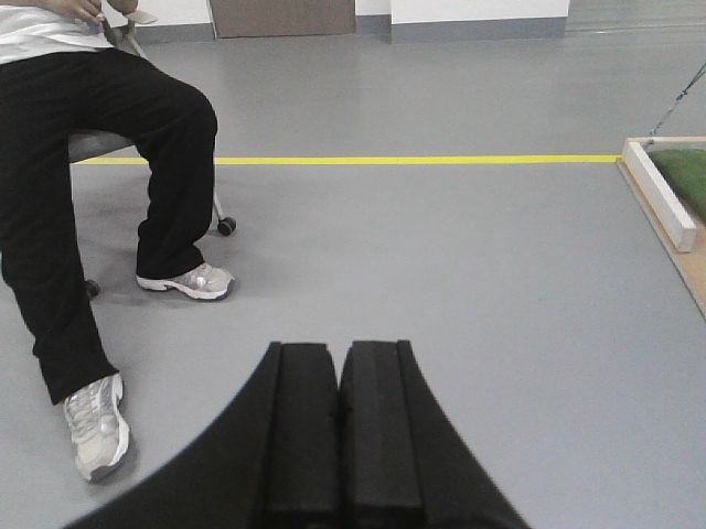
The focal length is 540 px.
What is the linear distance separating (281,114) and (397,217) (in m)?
1.041

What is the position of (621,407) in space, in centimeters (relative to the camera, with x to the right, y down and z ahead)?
(55.7, 34.0, 110.4)

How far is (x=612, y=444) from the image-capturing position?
1039mm

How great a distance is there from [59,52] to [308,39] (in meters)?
2.286

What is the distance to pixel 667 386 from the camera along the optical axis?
44.72 inches

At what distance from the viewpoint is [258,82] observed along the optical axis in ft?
9.519

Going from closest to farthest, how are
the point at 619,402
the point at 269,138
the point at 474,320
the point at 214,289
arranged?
1. the point at 619,402
2. the point at 474,320
3. the point at 214,289
4. the point at 269,138

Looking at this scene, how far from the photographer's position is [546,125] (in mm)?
2190

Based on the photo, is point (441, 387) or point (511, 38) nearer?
point (441, 387)

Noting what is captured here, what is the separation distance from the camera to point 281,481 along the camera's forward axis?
0.089 meters

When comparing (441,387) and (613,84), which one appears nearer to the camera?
(441,387)

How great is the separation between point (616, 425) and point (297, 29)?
309.3 centimetres

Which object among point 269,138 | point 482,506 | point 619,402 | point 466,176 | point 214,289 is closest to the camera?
point 482,506

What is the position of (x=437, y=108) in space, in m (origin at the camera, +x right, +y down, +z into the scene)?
(0.415, -0.572, 2.415)

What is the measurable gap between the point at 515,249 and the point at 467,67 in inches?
60.90

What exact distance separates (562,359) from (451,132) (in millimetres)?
1217

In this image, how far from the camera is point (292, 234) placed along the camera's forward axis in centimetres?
170.5

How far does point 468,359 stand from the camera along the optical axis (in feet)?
4.054

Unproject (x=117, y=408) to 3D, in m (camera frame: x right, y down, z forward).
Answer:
(-0.467, 0.353, 1.135)

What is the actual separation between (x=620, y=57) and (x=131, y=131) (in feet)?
7.958

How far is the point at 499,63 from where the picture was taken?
2.805 metres

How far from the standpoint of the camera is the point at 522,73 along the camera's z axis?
8.785 ft
